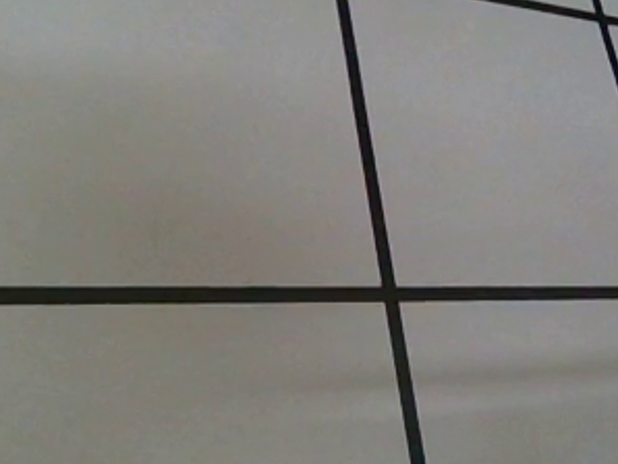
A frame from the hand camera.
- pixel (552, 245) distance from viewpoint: 22.8 cm
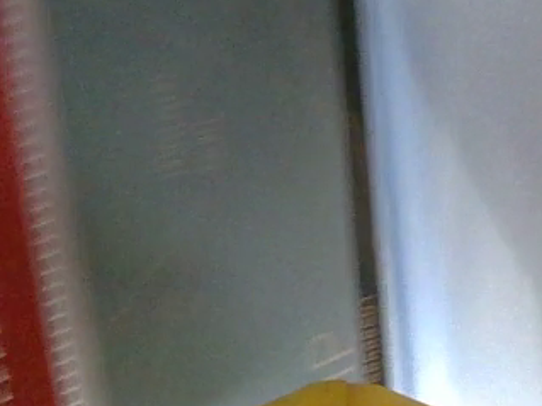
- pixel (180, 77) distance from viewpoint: 9.8 cm
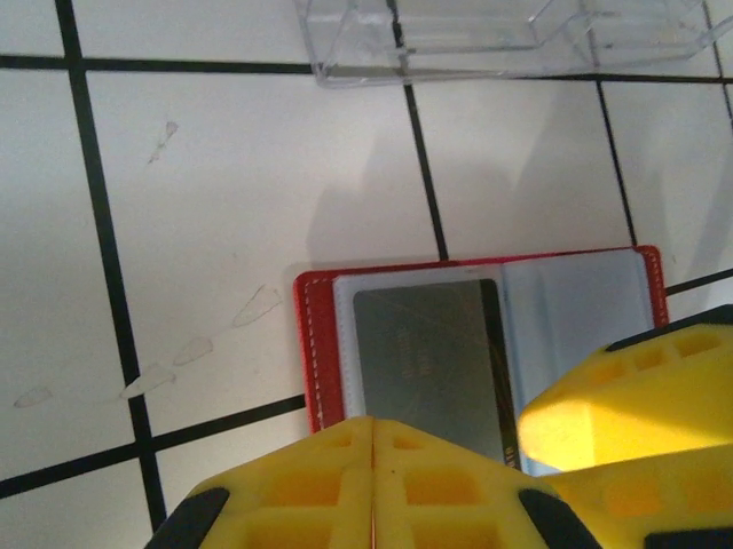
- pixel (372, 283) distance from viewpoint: 13.4 cm
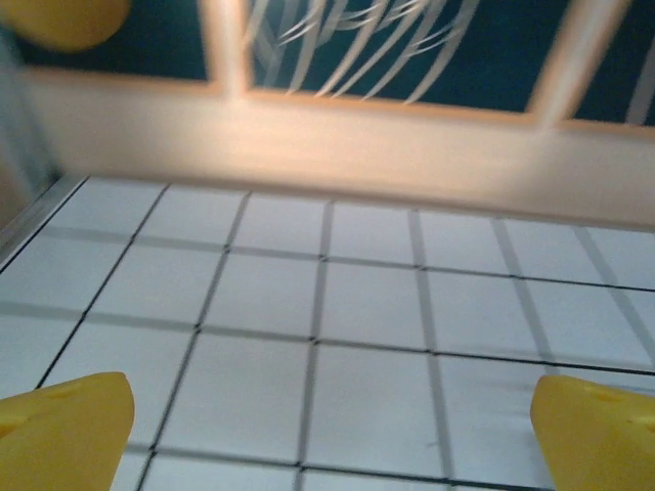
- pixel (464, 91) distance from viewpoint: 42.9 cm
